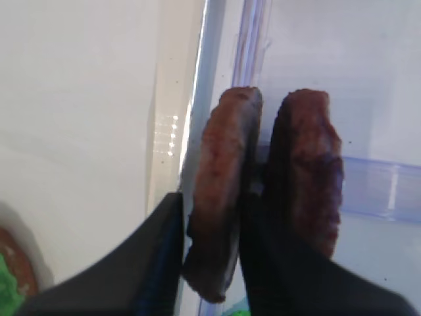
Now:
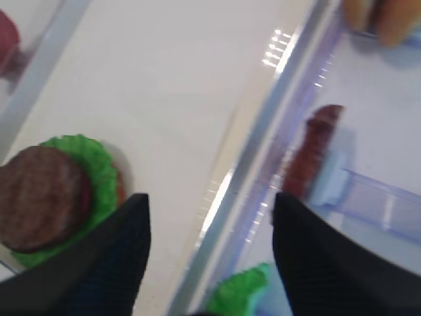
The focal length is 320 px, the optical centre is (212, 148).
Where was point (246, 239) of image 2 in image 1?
hidden
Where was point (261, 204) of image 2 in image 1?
hidden
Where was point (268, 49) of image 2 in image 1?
out of view
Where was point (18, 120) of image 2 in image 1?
out of view
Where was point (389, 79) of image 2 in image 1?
[354, 15]
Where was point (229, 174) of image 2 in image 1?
hidden
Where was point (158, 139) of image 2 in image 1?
[49, 170]
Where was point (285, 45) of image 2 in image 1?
out of view
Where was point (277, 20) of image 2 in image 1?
out of view
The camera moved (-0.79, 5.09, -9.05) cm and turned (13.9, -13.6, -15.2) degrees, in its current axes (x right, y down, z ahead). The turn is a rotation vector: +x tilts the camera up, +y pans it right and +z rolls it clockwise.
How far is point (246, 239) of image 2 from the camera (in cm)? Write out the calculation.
Same point in image 1: hidden, so can't triangulate
Estimated depth ≈ 26.4 cm
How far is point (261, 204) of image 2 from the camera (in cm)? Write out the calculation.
Same point in image 1: hidden, so can't triangulate
Estimated depth ≈ 26.7 cm
